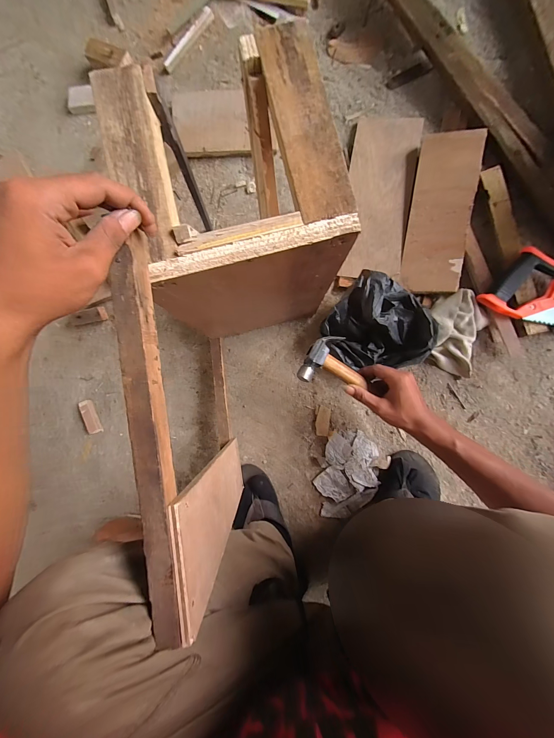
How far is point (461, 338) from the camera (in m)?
0.51
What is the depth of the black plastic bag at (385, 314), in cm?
51.4
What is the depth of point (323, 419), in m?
0.56
